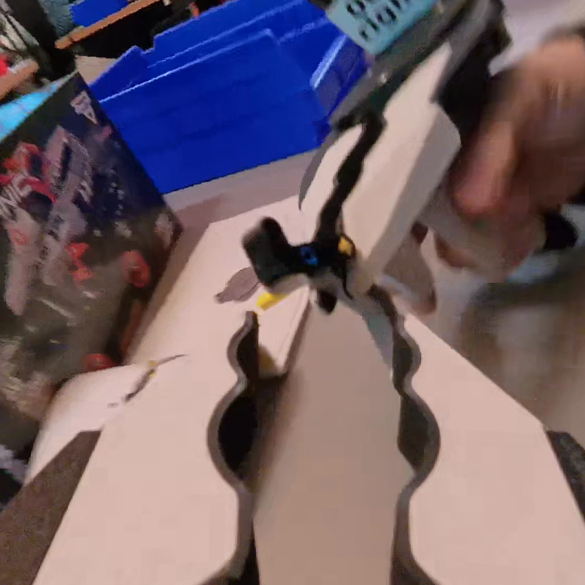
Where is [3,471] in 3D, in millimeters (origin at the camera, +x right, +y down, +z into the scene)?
(-156, 99, 300)

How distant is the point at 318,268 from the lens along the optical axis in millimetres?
140

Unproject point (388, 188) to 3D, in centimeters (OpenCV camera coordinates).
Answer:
(2.8, -2.8, 16.4)

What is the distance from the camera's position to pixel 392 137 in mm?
179

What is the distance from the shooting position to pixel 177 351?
1.191ft

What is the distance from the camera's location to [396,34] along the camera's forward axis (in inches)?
10.50

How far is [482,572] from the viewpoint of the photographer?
0.213ft

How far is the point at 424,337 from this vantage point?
12.1 centimetres

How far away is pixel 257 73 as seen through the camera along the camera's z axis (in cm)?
48.7

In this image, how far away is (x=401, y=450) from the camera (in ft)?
0.35

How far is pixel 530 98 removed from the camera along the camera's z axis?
21.1cm

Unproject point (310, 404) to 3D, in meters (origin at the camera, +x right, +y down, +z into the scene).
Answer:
(0.010, 0.057, 0.272)
